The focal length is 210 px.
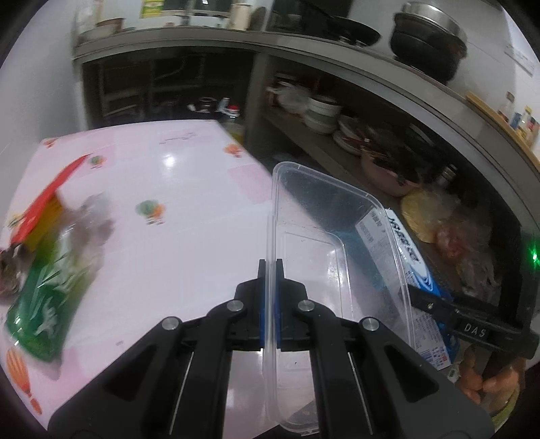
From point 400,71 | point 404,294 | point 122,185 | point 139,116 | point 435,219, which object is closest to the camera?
point 404,294

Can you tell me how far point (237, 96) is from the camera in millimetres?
1357

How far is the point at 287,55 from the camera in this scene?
680 mm

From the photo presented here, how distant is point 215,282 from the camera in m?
0.215

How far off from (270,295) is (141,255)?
0.197m

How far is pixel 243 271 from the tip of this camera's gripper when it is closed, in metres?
0.111

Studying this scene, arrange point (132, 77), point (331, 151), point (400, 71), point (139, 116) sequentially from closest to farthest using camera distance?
point (400, 71)
point (331, 151)
point (132, 77)
point (139, 116)

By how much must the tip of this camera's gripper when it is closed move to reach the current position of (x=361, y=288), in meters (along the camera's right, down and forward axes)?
(0.088, 0.037, 0.050)

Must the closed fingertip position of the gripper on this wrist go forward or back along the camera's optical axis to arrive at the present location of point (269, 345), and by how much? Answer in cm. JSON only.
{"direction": "back", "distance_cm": 5.8}

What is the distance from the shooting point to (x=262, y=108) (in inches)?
40.06

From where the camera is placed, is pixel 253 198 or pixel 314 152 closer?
pixel 253 198

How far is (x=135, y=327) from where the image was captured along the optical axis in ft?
0.501

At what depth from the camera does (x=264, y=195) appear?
1.091 ft

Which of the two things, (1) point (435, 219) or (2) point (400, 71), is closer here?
(2) point (400, 71)

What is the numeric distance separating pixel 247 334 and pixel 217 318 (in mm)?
13

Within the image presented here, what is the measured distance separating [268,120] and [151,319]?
3.450 ft

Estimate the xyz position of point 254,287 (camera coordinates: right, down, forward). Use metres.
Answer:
(-0.008, 0.034, 0.094)

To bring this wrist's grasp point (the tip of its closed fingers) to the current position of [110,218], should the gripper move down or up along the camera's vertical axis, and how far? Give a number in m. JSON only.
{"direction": "up", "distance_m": 0.029}

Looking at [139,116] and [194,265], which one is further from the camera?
[139,116]

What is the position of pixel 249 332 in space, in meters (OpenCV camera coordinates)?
(-0.008, 0.044, 0.069)

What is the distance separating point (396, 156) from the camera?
634mm

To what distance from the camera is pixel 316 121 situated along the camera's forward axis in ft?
2.744

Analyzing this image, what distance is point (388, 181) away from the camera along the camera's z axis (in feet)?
1.972

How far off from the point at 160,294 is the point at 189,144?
31.5 cm

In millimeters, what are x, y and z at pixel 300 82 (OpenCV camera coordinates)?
(164, -738, 984)

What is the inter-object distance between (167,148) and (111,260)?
26.3 centimetres

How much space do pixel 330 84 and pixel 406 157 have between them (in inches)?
27.65
